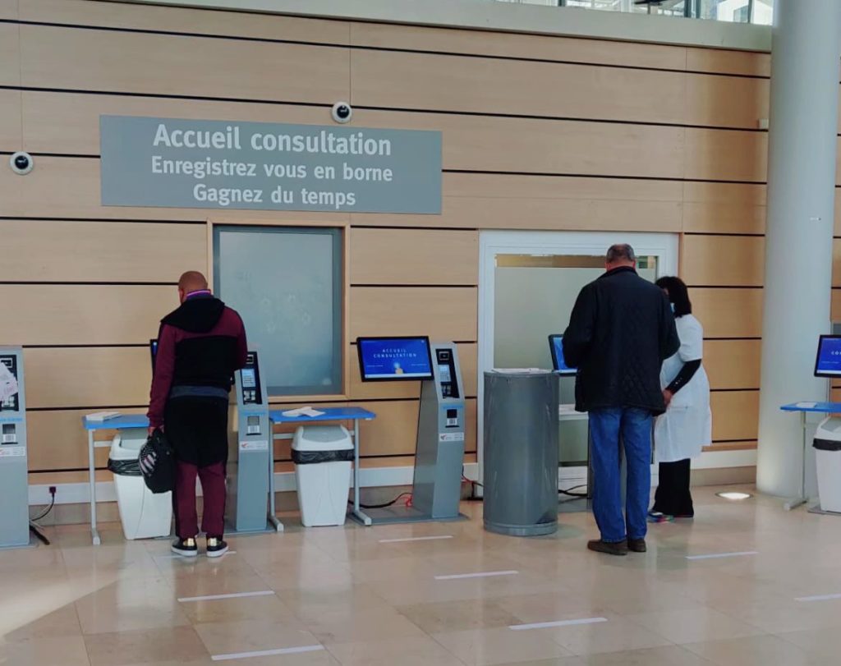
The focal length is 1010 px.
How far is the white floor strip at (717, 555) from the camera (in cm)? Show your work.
Edge pixels: (686, 558), (757, 553)
True span: about 39.2 cm
Span in pixels = sqrt((757 - 686)^2 + (558 - 553)^2) = 71 px
Distance = focal length * true span / span in pixels = 1010 * 39.2 / 71 = 557.6 cm
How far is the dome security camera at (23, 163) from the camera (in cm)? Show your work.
Edge pixels: (9, 163), (33, 163)
True span: about 14.6 cm
Span in pixels = 33 - 9 = 24 px
Distance = focal length * true span / span in pixels = 1010 * 14.6 / 24 = 614.4 cm
